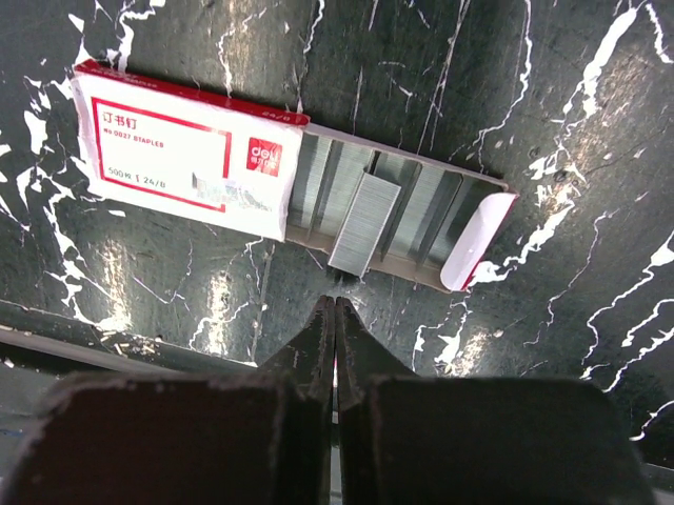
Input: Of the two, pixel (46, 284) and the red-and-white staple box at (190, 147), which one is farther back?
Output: pixel (46, 284)
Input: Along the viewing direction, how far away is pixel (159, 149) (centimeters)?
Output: around 12.4 cm
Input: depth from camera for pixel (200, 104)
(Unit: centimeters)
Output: around 11.6 cm
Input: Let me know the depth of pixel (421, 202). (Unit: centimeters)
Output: around 13.3 cm
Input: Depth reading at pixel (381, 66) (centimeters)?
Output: around 11.5 cm
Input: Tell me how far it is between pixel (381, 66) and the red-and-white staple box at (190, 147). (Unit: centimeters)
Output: around 6.0 cm
